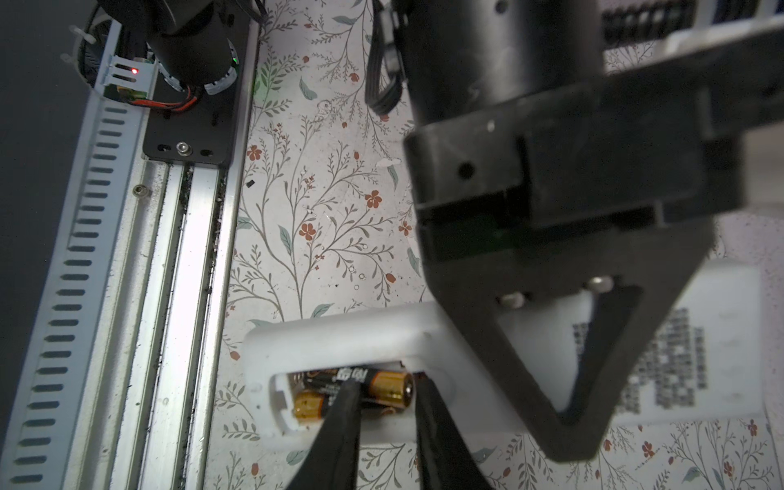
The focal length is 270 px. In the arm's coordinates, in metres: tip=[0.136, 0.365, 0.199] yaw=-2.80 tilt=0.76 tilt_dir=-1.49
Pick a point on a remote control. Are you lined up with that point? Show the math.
Remote control: pixel (360, 335)
Where the gripper would land, going straight down: (386, 394)
Gap right in the image ~ -0.009 m
Gap up in the image ~ 0.018 m
Image right, in the arm's axes = (cos(yaw), sin(yaw)) = (cos(-2.80), sin(-2.80)) = (-0.942, -0.335)
Image up, in the arm's axes = (-sin(yaw), cos(yaw)) = (0.335, -0.942)
Move = gap right * image right + gap up * image up = -0.009 * (-0.942, -0.335) + 0.018 * (0.335, -0.942) = (0.015, -0.014) m
New position = tip + move = (0.136, 0.365) + (0.015, -0.014) = (0.151, 0.351) m
Distance to move = sqrt(0.015**2 + (-0.014)**2) = 0.021 m
Lined up (within 0.02 m)? 0.021 >= 0.02, so no
